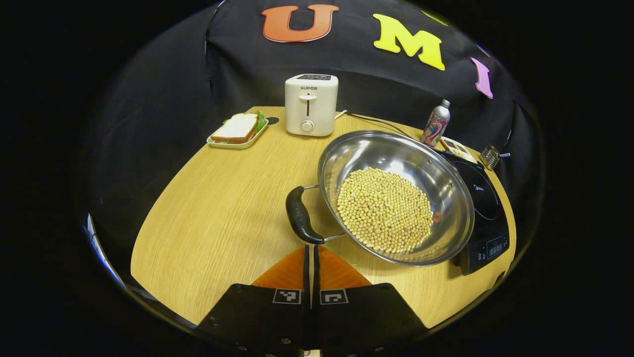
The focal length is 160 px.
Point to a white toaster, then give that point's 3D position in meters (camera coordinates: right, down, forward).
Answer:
(310, 105), at (-0.011, -0.182, 0.301)

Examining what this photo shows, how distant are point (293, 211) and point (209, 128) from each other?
0.673m

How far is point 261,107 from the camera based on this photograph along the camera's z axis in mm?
523

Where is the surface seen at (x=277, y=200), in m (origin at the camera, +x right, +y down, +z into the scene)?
(-0.061, 0.034, 0.245)

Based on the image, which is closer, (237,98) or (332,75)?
(332,75)

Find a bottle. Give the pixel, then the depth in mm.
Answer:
(435, 123), 340 mm

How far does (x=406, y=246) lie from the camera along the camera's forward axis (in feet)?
0.607

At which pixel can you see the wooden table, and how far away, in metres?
(208, 223), 0.201 metres

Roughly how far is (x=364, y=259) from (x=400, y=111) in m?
0.647

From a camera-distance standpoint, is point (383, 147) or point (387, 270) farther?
point (383, 147)

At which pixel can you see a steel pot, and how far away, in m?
(448, 198), 0.225 m

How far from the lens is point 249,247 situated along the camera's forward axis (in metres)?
0.186

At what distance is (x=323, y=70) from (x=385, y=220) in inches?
22.79

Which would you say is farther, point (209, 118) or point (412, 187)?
point (209, 118)

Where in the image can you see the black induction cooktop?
(483, 208)

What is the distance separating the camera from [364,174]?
28.2cm

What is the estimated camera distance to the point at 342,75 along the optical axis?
0.456 meters

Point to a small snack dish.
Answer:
(458, 147)

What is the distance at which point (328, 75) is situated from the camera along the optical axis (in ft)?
1.233

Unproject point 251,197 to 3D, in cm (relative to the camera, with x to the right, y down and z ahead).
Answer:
(-10.5, 2.9, 24.5)

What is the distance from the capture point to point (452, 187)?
0.228 m

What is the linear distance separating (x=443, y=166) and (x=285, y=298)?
352 millimetres

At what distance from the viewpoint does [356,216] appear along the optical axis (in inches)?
8.67
